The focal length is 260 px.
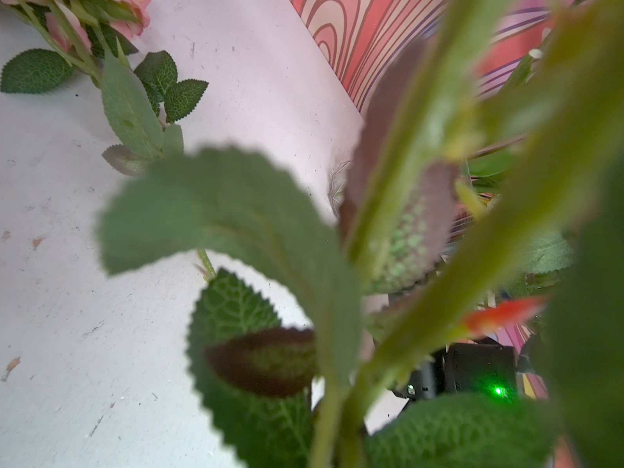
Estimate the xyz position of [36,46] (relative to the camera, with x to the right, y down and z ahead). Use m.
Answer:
(-0.172, -0.110, 0.165)

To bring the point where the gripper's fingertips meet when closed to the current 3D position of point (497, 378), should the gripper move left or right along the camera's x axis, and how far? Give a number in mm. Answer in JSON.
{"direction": "right", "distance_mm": 175}

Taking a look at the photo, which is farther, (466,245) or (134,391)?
(134,391)

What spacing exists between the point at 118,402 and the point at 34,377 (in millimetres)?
47

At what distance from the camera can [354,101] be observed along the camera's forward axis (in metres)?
0.521

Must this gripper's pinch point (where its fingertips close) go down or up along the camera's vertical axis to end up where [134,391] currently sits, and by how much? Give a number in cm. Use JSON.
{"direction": "down", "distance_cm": 5.0}

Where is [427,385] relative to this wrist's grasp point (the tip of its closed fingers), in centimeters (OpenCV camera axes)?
(12.6, 10.8, 19.3)

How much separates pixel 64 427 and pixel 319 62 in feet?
1.556

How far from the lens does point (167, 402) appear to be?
0.636 ft

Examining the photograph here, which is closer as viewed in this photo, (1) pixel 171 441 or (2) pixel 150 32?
(1) pixel 171 441

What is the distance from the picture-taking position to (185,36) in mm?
245

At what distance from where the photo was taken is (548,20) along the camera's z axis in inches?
14.21

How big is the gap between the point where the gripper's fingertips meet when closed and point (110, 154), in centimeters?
16.3

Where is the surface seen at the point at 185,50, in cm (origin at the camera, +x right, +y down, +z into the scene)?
(-11.7, -16.0, 24.3)

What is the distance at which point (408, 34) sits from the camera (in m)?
0.412

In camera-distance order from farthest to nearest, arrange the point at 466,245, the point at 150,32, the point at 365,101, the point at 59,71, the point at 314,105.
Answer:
the point at 365,101, the point at 314,105, the point at 150,32, the point at 59,71, the point at 466,245

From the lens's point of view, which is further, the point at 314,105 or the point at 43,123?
the point at 314,105

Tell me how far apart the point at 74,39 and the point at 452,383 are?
40.0 cm

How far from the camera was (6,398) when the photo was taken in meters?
0.140

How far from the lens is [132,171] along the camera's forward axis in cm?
16.6

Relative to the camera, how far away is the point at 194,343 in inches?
2.95

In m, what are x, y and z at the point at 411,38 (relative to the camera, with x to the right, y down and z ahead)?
(0.162, -0.297, 0.415)

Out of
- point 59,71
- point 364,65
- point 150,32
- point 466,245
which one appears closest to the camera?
point 466,245

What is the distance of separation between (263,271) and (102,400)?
6.47 inches

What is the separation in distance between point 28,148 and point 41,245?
5.5cm

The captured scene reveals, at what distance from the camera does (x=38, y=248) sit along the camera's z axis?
0.510ft

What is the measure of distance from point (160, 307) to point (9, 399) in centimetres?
7.8
